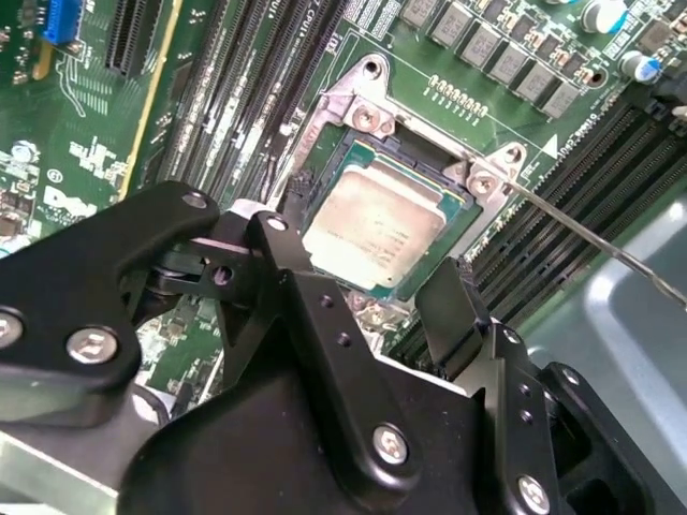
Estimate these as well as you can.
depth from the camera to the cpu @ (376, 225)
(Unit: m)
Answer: 0.152 m
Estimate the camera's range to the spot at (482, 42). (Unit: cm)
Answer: 12.0 cm
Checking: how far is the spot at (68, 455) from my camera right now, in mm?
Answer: 55 mm
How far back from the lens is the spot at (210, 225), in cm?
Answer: 10.4 cm
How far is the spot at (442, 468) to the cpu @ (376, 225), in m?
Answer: 0.093 m
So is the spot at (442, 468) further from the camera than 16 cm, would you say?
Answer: no
